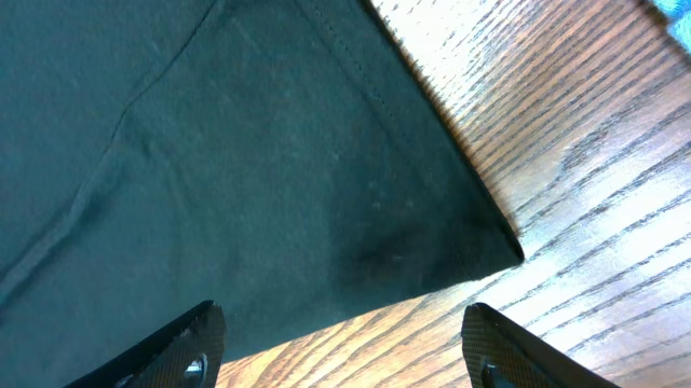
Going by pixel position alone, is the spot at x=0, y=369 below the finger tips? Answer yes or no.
Yes.
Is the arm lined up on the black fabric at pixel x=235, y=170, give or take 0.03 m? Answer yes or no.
No.
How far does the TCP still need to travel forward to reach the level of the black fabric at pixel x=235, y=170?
7.7 cm.
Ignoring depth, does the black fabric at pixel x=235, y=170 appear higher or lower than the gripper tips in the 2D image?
Higher.
